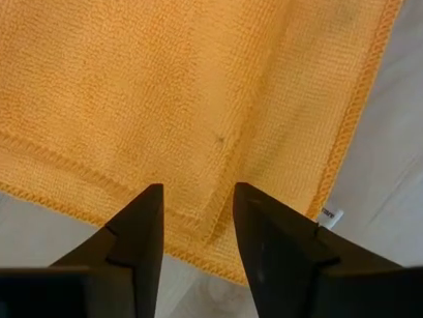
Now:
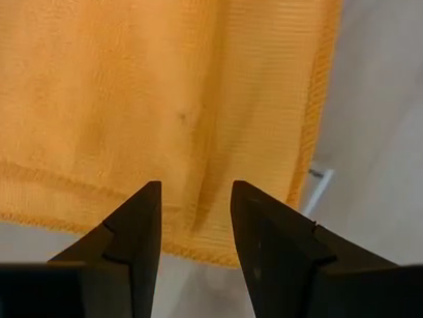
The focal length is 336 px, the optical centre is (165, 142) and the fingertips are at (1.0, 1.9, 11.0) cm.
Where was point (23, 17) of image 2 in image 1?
[90, 21]
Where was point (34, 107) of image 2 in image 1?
[83, 104]
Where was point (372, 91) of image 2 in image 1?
[391, 149]
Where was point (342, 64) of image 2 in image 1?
[369, 119]
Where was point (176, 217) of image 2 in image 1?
[196, 229]
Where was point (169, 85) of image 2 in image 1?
[212, 108]
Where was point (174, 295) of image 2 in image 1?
[176, 299]
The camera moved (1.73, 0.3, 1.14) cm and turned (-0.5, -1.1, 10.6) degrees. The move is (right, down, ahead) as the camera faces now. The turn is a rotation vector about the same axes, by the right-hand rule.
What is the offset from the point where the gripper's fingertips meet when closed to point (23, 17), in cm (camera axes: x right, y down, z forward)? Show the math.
Match in image 1: (90, 21)
Lens distortion: small
Corrected for the turn = (90, 21) rotated by (0.5, 1.1, -10.6) degrees = (75, 34)
Disparity in x = 75 - 23 = 52 px
Pixels from centre = 75 - 165 = -90 px
Depth = (focal length · move right - pixels from centre · move ahead) / disparity = (336 · 1.73 - (-90) · 1.14) / 52 = (581.28 - (-102.6)) / 52 = 683.88 / 52 = 13.2 cm
Right of the camera = (x - centre x) · depth / focal length = (23 - 165) · 13.2 / 336 = -5.6 cm
Down from the camera = (y - centre y) · depth / focal length = (17 - 142) · 13.2 / 336 = -4.9 cm
Offset = (right, down, depth) - fingertips = (-5.6, -4.9, 13.2) - (1.0, 1.9, 11.0) = (-6.6, -6.8, 2.2) cm
Between the fingers? no
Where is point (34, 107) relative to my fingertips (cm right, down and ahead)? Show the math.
Match in image 1: (83, 104)
Lens distortion: small
Corrected for the turn = (83, 104) rotated by (0.5, 1.1, -10.6) degrees = (84, 116)
Disparity in x = 84 - 34 = 50 px
Pixels from centre = 84 - 165 = -81 px
Depth = (focal length · move right - pixels from centre · move ahead) / disparity = (336 · 1.73 - (-81) · 1.14) / 50 = (581.28 - (-92.34)) / 50 = 673.62 / 50 = 13.5 cm
Right of the camera = (x - centre x) · depth / focal length = (34 - 165) · 13.5 / 336 = -5.3 cm
Down from the camera = (y - centre y) · depth / focal length = (107 - 142) · 13.5 / 336 = -1.4 cm
Offset = (right, down, depth) - fingertips = (-5.3, -1.4, 13.5) - (1.0, 1.9, 11.0) = (-6.3, -3.3, 2.5) cm
Between the fingers? no
